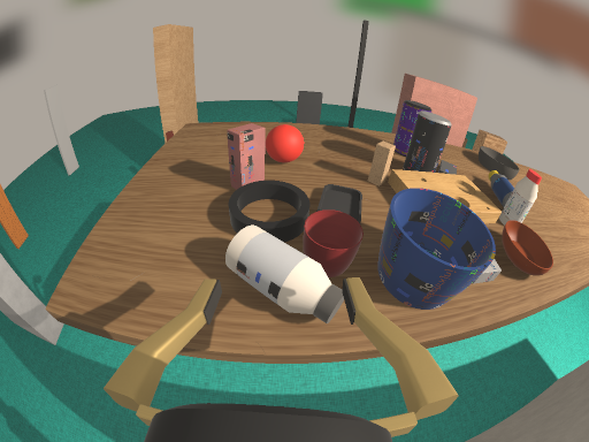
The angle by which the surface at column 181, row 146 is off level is 0°.
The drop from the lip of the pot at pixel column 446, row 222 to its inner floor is 7.1 centimetres.
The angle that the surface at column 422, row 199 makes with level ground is 87°.
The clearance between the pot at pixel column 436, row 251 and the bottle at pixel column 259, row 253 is 5.1 centimetres.
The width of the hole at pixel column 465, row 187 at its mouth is 5.0 centimetres.
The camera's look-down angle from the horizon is 40°.
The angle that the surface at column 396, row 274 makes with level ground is 81°.
